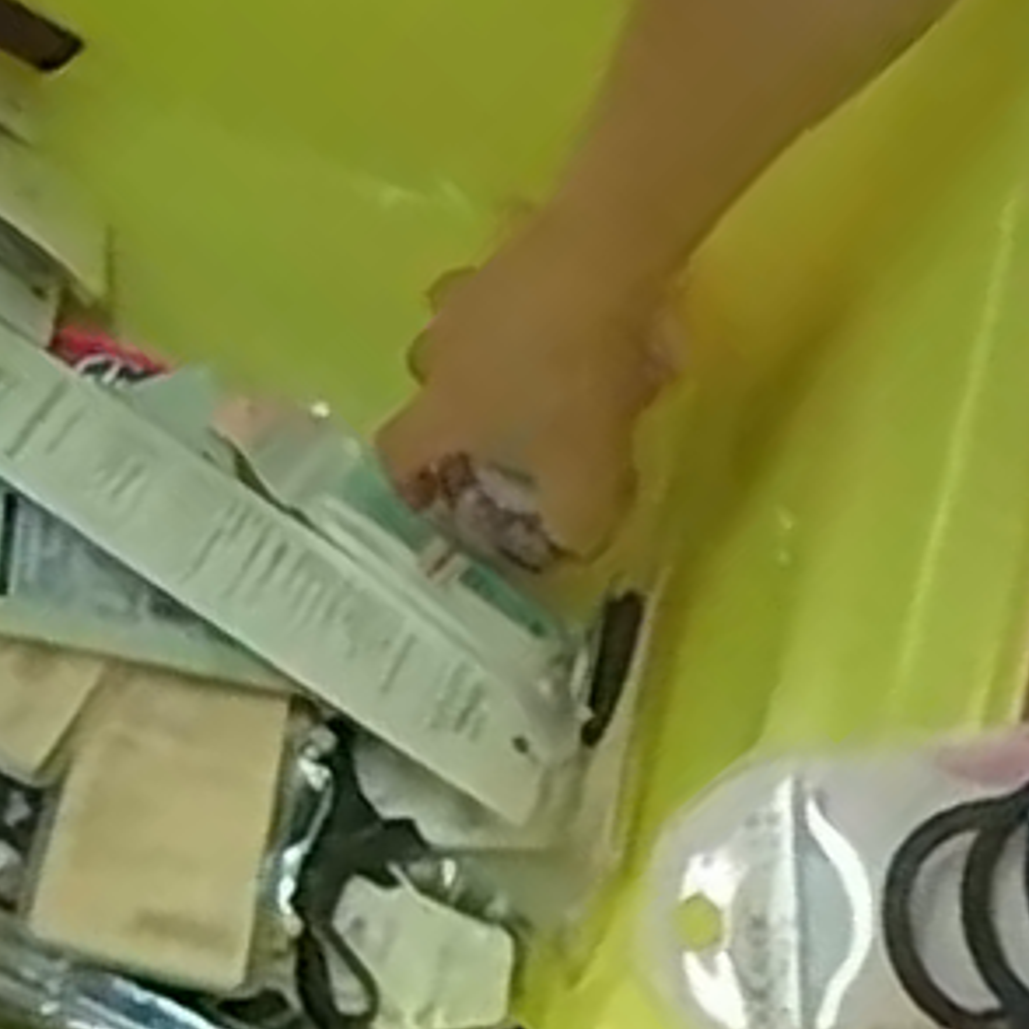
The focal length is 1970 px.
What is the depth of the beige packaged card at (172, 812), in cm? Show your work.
Opposite edges: (189, 681), (131, 974)
Real size: about 9.1 cm
Apparent size = sqrt((189 - 131)^2 + (974 - 681)^2) = 299 px
Distance from the camera = focal length * real size / apparent size = 1970 * 9.1 / 299 = 60.0 cm
